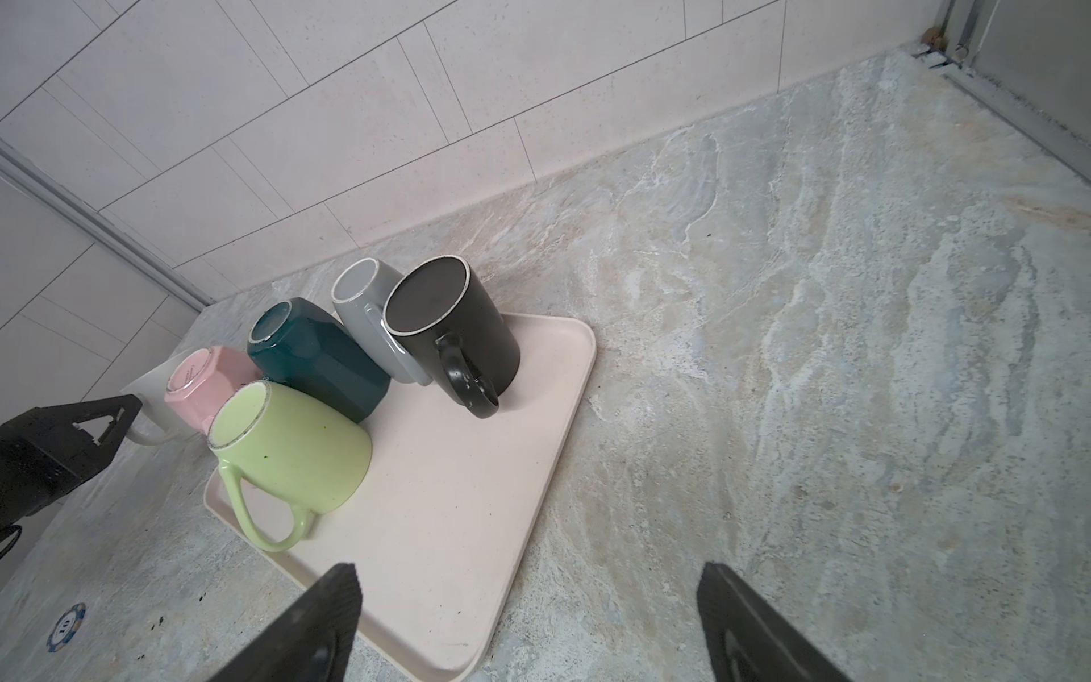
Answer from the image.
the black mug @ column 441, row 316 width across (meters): 0.073
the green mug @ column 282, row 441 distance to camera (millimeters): 293
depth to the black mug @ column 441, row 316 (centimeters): 27.5
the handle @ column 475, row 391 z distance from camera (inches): 10.6
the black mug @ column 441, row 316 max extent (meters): 0.122
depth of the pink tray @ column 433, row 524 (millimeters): 298
